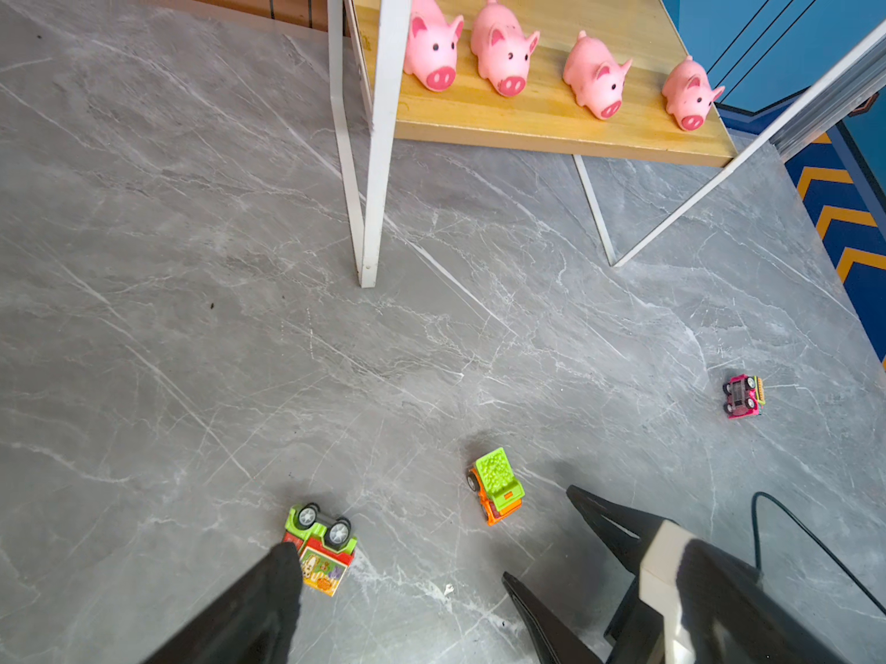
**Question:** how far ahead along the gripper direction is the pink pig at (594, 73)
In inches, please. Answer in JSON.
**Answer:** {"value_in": 8.9}

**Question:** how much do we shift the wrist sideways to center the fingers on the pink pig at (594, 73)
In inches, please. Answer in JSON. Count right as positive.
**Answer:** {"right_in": 2.6}

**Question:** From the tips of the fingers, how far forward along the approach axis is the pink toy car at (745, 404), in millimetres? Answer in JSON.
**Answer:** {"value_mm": 286}

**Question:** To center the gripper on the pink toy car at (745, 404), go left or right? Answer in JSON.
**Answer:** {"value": "right"}

